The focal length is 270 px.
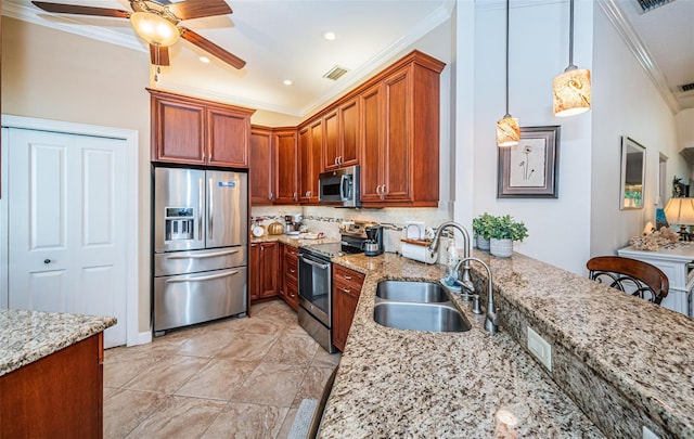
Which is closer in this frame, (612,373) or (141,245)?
(612,373)

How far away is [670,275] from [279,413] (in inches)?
142

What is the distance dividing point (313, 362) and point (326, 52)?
320cm

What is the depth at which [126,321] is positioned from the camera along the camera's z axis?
2.75 metres

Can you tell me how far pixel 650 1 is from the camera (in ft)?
8.16

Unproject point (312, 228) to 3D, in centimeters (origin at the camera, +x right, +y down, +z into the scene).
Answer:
(-58, 15, 461)

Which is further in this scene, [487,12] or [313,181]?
[313,181]

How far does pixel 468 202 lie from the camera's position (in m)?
2.21

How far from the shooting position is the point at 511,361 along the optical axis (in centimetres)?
90

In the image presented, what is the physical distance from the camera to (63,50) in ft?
8.03

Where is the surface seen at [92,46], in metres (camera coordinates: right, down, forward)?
(-2.42, -1.65, 2.57)

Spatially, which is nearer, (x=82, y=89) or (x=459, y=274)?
(x=459, y=274)

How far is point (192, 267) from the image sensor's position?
3037 millimetres

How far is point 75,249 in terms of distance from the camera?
2547 millimetres

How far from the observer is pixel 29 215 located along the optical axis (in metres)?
2.35

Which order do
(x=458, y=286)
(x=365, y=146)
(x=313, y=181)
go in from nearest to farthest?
(x=458, y=286)
(x=365, y=146)
(x=313, y=181)

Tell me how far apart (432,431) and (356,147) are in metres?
2.51

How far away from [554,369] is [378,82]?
95.5 inches

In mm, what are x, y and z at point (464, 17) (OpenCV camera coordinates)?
(947, -1623, 2172)

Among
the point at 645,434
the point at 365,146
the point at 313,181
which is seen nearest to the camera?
the point at 645,434

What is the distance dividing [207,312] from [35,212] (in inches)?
70.0

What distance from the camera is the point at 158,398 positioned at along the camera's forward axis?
2.03 m

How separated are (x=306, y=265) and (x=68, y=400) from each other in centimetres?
208
